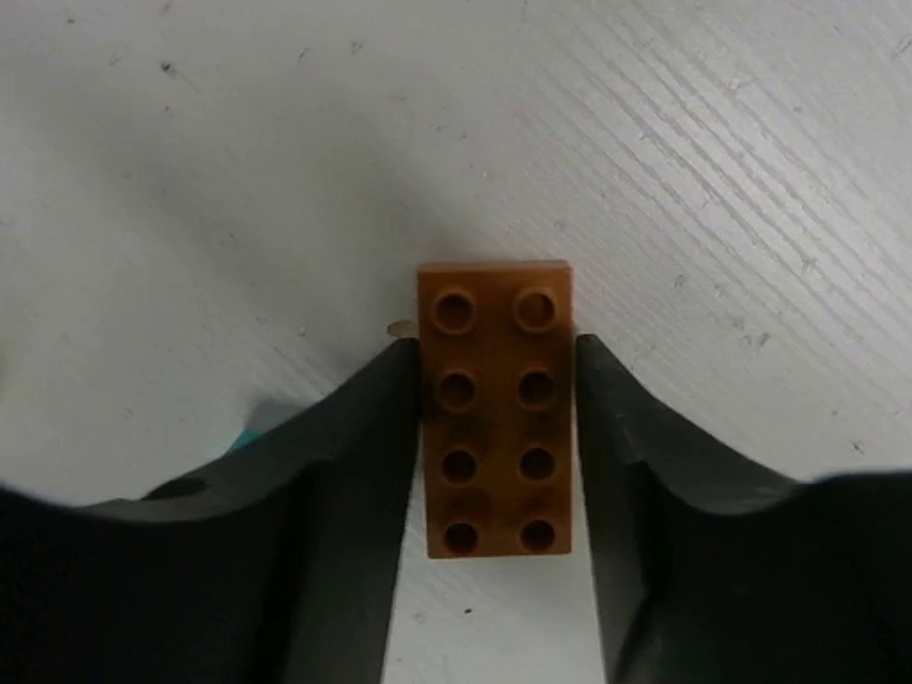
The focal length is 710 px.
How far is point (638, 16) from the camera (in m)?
0.142
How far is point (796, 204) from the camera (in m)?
0.150
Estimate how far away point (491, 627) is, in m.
0.164
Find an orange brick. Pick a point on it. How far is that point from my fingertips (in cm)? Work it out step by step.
Where the fingertips would meet: pixel (498, 352), depth ≈ 14.9 cm
Orange brick: pixel (497, 334), depth ≈ 14.2 cm
Ahead = object depth − fingertip depth = 14.2 − 14.9 = -0.7 cm
Right of the fingertips ≈ 0.0 cm
Down from the fingertips ≈ -0.4 cm
Total distance = √(ahead² + right² + down²) = √((-0.7)² + 0.0² + (-0.4)²) = 0.8 cm
